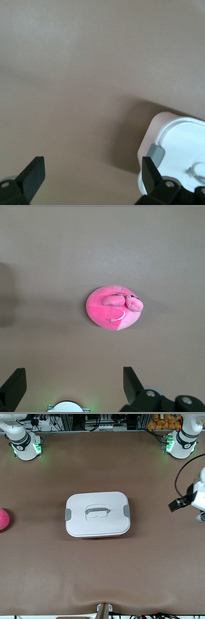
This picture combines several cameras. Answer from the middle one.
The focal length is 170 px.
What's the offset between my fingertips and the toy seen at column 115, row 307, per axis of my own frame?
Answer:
Right: 9.8 centimeters, up: 3.2 centimeters, forward: 31.8 centimeters
